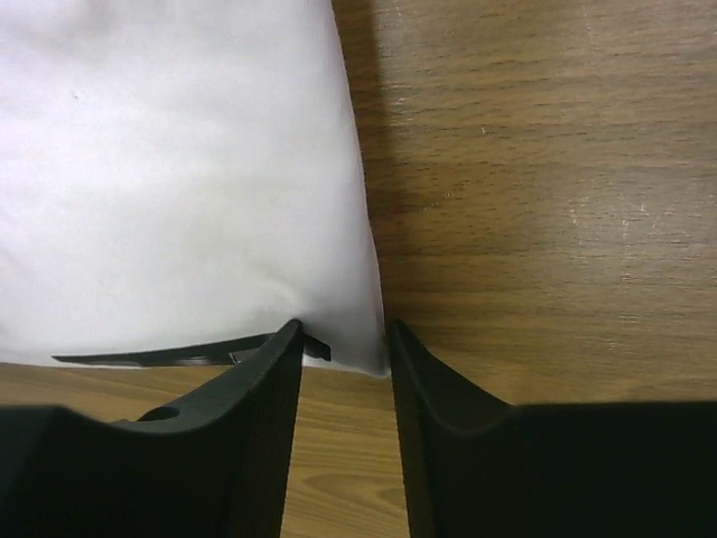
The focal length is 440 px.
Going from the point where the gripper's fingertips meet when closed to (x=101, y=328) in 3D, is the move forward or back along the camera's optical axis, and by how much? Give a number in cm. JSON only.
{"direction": "forward", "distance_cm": 2.4}

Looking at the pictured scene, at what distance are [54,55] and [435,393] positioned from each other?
139 millimetres

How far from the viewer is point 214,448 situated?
2.51 inches

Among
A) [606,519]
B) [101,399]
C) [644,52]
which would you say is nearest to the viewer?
[606,519]

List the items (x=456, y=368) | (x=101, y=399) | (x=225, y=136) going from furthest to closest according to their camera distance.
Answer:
(x=101, y=399)
(x=456, y=368)
(x=225, y=136)

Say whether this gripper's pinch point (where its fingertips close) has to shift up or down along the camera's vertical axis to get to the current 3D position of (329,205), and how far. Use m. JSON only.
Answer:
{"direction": "up", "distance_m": 0.038}

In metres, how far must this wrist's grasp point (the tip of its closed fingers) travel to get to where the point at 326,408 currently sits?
0.048

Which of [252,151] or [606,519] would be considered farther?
[252,151]

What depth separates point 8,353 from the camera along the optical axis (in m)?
0.200

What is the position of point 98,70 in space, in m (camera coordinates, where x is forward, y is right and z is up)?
(0.123, -0.075, 0.057)

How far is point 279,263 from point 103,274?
2.80 inches

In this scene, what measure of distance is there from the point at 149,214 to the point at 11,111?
0.054m

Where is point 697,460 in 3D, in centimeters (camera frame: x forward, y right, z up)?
(3.1, 2.4, -1.3)

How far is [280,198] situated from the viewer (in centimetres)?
13.0

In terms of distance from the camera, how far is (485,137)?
0.386 feet

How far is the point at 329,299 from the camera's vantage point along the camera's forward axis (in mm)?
142

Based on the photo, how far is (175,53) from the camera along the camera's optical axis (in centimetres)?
11.5

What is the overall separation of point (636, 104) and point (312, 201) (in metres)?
0.086

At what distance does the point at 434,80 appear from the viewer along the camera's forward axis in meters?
0.114

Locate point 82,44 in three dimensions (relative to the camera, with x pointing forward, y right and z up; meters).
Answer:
(0.120, -0.077, 0.063)

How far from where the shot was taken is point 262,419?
92mm

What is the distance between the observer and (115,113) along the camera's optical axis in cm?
12.9

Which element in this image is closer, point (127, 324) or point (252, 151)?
point (252, 151)

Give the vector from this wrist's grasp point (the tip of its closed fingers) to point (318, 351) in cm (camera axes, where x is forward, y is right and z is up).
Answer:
(0.5, -0.9, -0.8)

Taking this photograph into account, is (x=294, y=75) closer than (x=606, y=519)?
No

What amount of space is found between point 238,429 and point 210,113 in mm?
87

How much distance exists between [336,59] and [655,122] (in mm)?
80
